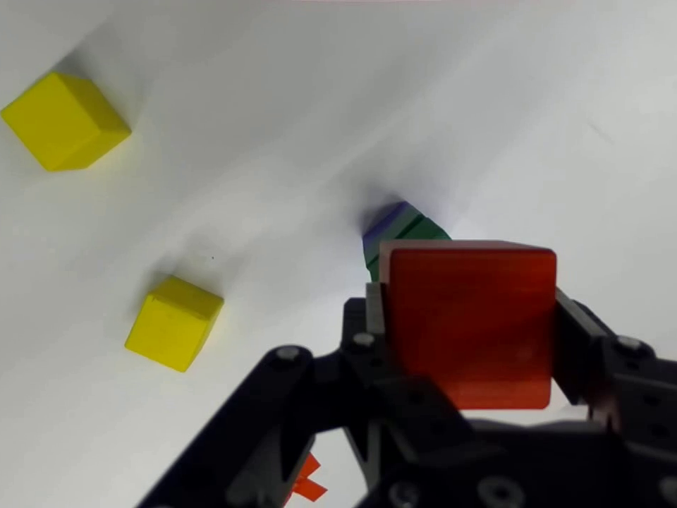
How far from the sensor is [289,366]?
4.57 inches

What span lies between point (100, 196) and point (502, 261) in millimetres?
355

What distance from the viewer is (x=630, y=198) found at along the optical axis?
1.335 ft

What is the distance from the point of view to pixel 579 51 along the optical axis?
1.257 ft

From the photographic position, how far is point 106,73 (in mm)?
394

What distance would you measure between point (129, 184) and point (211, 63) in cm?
11.2

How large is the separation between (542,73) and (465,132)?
0.073 meters

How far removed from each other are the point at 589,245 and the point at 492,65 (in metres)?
0.167

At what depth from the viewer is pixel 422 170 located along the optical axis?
40.4 centimetres

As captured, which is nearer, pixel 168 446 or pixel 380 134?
pixel 380 134

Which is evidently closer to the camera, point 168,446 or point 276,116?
point 276,116

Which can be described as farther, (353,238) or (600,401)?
(353,238)

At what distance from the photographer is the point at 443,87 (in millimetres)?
391

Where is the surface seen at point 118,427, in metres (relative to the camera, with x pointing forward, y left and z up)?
(0.456, 0.187, -0.149)

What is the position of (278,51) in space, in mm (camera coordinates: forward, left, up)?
(387, 43, 150)

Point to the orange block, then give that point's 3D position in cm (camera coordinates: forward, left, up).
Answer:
(473, 325), at (15.0, -4.0, -2.1)

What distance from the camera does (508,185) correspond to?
0.406m

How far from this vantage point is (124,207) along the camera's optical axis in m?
0.415
